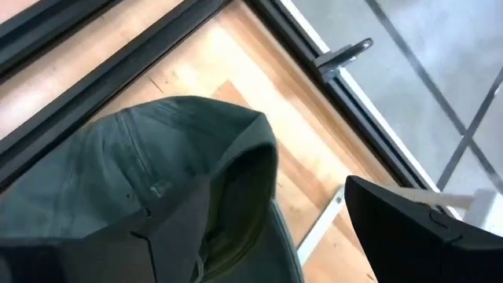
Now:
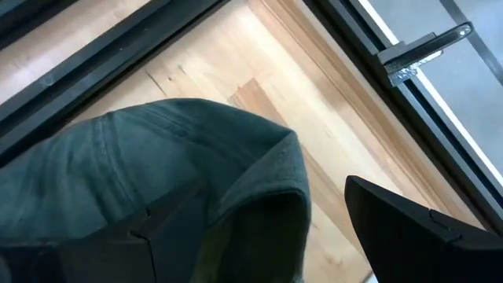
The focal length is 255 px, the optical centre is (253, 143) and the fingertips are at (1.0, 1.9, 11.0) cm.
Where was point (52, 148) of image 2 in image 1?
[88, 135]
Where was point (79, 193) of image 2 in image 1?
[112, 169]
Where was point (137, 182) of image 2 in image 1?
[153, 158]
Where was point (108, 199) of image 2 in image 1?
[130, 173]
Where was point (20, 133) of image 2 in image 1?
[56, 130]
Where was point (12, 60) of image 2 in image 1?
[42, 72]
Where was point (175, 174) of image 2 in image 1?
[179, 150]
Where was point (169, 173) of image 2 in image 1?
[175, 150]
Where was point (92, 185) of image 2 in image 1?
[119, 163]
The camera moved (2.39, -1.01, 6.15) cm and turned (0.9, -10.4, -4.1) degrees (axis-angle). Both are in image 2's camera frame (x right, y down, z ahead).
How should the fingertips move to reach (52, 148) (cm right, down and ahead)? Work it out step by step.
Match in image 1: (88, 135)
Lens distortion: small
Corrected for the turn = (88, 135) rotated by (-0.9, 10.4, 4.1) degrees = (148, 130)
Disparity in x = 148 − 52 = 96 px
Pixels from centre = 148 − 253 = -105 px
Depth = (focal length × move right − pixels from centre × move ahead) ÷ disparity = (255 × 2.39 − (-105) × 6.15) ÷ 96 = (609.45 − (-645.75)) ÷ 96 = 1255.2 ÷ 96 = 13.1 cm
Right of the camera ≈ -10.5 cm
Down from the camera ≈ 0.2 cm
Offset = (right, down, depth) − fingertips = (-10.5, 0.2, 13.1) − (1.0, 1.9, 11.0) = (-11.5, -1.7, 2.1) cm
Between the fingers? no
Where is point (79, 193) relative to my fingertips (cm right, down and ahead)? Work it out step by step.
Match in image 1: (112, 169)
Lens distortion: small
Corrected for the turn = (112, 169) rotated by (-0.9, 10.4, 4.1) degrees = (166, 163)
Disparity in x = 166 − 79 = 87 px
Pixels from centre = 166 − 253 = -87 px
Depth = (focal length × move right − pixels from centre × move ahead) ÷ disparity = (255 × 2.39 − (-87) × 6.15) ÷ 87 = (609.45 − (-535.05)) ÷ 87 = 1144.5 ÷ 87 = 13.2 cm
Right of the camera = (x − centre x) × depth ÷ focal length = (79 − 253) × 13.2 ÷ 255 = -9.0 cm
Down from the camera = (y − centre y) × depth ÷ focal length = (193 − 143) × 13.2 ÷ 255 = 2.6 cm
Offset = (right, down, depth) − fingertips = (-9.0, 2.6, 13.2) − (1.0, 1.9, 11.0) = (-10.0, 0.7, 2.2) cm
Between the fingers? no
